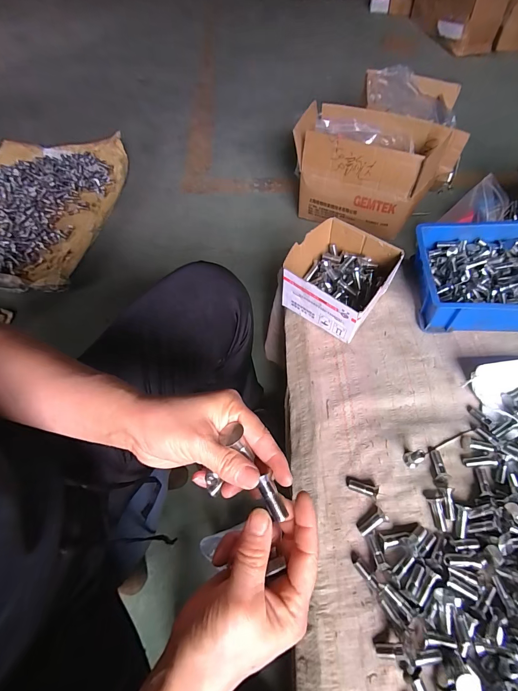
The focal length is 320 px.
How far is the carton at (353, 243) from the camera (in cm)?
50.3
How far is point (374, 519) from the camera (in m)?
0.35
